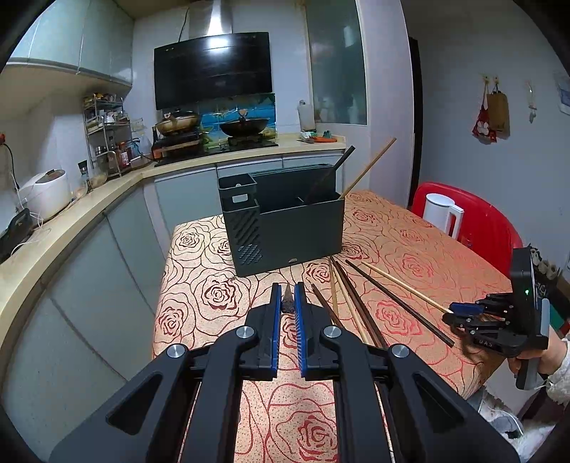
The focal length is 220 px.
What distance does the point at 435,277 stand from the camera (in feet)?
1.089

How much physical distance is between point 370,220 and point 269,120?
1.359 m

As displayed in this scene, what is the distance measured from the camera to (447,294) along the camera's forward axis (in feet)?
0.958

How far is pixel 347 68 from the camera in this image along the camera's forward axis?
934mm

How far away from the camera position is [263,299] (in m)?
0.332

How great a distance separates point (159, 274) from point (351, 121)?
4.603ft

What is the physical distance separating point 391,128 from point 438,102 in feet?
4.576

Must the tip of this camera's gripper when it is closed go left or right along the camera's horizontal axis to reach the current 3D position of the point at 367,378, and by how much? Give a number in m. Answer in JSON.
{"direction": "right", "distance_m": 0.025}

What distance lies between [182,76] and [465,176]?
8.285 ft

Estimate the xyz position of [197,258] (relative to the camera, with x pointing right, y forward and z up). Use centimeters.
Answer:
(-18.4, 43.9, -4.7)

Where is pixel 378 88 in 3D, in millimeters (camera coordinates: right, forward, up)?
(455, 819, 719)

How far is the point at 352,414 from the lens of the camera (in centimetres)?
4.0

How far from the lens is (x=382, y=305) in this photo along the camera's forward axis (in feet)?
0.978

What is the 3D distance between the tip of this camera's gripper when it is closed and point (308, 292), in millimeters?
219

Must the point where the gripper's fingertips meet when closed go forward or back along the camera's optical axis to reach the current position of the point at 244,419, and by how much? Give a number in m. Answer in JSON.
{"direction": "forward", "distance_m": 0.039}

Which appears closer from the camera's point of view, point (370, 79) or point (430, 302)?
point (430, 302)

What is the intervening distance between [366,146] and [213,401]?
117.4 centimetres

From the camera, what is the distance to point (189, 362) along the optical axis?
6.1 cm

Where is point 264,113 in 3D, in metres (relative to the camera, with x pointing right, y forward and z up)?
(-0.154, 1.496, 0.944)

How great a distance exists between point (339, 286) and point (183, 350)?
0.311m

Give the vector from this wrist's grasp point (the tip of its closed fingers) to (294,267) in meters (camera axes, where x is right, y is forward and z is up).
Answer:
(0.018, 0.267, -0.022)

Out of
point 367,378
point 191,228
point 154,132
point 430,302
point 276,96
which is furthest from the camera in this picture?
point 276,96

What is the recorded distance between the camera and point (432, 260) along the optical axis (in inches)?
14.79

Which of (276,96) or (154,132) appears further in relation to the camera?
(276,96)

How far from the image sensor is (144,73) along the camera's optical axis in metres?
1.057

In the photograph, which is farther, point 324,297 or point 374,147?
point 374,147

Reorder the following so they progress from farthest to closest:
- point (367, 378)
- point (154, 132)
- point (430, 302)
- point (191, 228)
1. point (154, 132)
2. point (191, 228)
3. point (430, 302)
4. point (367, 378)
